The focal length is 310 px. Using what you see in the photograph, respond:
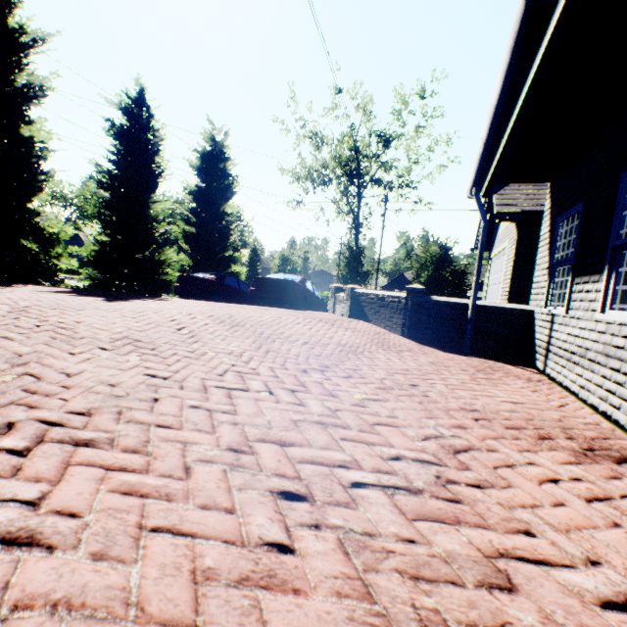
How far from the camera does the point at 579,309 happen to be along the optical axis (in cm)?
413

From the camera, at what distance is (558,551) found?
141 cm

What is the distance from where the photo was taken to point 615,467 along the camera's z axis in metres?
2.27

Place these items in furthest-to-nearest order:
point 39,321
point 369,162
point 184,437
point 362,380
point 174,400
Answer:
point 369,162 → point 39,321 → point 362,380 → point 174,400 → point 184,437

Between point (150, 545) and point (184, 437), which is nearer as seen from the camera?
point (150, 545)

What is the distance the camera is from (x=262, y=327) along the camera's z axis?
229 inches

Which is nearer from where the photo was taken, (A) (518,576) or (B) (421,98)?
(A) (518,576)

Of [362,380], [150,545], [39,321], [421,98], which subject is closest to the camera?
[150,545]

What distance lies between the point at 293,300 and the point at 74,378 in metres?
8.18

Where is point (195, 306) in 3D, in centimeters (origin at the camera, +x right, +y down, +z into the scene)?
(-299, -19, 795)

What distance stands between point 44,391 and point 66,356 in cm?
90

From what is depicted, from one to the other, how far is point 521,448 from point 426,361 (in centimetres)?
257

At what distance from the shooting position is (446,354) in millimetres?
5766

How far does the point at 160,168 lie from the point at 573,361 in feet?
59.2

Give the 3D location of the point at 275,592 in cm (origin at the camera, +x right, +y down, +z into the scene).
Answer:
(-13, 96, 108)

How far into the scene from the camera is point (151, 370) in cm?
305

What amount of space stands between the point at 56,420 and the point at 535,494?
2.95 meters

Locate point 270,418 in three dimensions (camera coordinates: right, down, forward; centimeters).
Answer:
(-32, 80, 237)

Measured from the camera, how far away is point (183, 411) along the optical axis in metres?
2.32

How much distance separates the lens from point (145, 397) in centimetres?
249

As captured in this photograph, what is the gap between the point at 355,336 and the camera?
6.12 meters

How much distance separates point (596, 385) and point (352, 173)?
105ft

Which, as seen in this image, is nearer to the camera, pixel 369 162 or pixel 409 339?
pixel 409 339
